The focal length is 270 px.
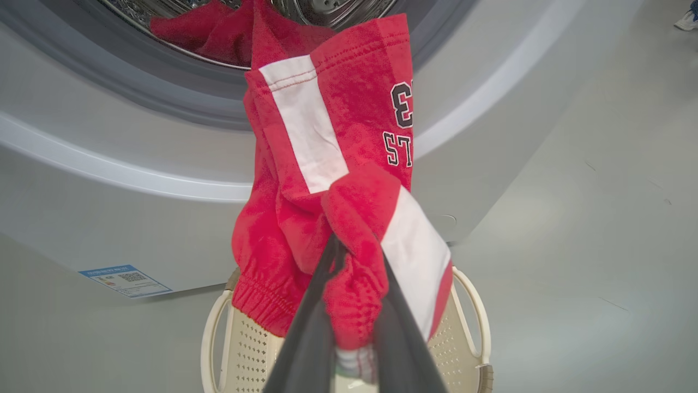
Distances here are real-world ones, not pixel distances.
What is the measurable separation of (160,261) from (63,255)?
3.66 inches

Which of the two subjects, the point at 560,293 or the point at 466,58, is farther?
the point at 560,293

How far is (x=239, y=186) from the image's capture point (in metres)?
0.272

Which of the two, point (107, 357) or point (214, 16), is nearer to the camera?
point (214, 16)

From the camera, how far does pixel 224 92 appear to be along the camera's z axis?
0.691 feet

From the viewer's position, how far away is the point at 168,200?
249 millimetres

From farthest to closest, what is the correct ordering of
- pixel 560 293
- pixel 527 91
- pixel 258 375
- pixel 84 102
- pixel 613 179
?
pixel 613 179
pixel 560 293
pixel 258 375
pixel 527 91
pixel 84 102

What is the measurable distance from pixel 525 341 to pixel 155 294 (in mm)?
588

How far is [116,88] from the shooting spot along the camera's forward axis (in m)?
0.177

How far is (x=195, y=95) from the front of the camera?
0.197 meters

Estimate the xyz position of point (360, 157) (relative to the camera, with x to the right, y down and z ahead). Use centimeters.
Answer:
(0.8, -4.0, 19.5)

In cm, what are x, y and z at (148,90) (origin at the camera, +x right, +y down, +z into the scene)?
(-14.4, -8.8, 18.4)

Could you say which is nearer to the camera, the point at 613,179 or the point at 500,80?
the point at 500,80

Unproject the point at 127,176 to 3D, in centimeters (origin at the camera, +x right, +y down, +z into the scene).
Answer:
(-19.4, -3.2, 22.6)

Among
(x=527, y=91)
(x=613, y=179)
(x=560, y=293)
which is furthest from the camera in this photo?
(x=613, y=179)

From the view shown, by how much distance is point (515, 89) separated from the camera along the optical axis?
23.3 cm

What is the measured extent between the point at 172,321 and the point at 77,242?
0.199 metres

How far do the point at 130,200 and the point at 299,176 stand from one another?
0.569 ft

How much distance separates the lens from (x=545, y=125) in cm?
28.6

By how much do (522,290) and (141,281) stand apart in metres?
0.609

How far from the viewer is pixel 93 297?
1.380 ft

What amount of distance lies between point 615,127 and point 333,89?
3.453ft

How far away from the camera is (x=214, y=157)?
0.801 ft
